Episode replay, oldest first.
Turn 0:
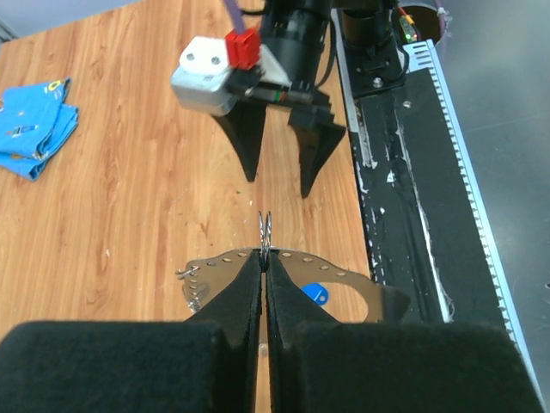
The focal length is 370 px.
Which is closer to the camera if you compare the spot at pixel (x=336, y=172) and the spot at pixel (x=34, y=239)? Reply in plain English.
The nearer one is the spot at pixel (x=336, y=172).

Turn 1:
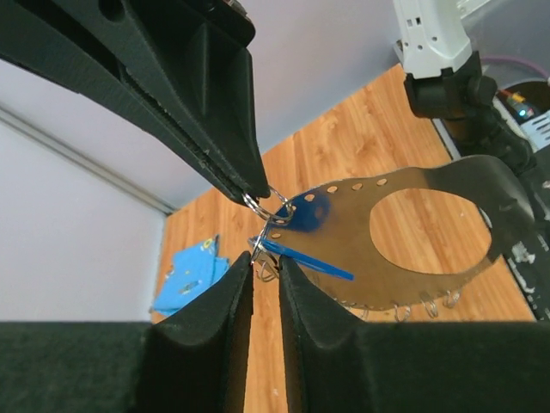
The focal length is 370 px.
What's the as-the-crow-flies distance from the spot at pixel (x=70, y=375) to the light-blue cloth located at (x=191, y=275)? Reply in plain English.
Just about 801 mm.

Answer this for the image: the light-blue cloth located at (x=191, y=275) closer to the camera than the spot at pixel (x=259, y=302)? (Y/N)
N

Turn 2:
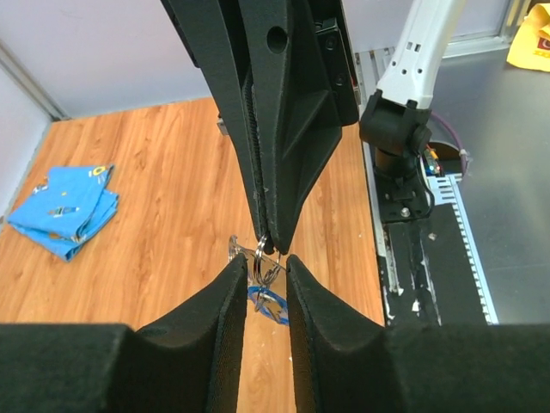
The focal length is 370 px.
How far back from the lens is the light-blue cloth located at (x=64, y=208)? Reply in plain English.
That's 681 mm.

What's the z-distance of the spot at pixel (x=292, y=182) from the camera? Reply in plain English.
It's roughly 155 mm from the lens.

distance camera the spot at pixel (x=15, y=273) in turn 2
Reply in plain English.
It's 649 mm away.

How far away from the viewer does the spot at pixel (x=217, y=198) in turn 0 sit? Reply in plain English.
508 mm.

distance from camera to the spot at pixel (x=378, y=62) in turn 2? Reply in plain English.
Depth: 751 mm.

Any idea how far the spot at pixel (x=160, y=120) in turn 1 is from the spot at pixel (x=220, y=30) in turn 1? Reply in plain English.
Straight line: 57 mm.

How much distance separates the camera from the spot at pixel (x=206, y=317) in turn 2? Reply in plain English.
The spot at pixel (x=206, y=317) in turn 2 sits about 82 mm away.

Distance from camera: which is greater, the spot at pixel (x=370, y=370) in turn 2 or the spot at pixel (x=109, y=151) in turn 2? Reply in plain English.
The spot at pixel (x=109, y=151) in turn 2, it's more distant.

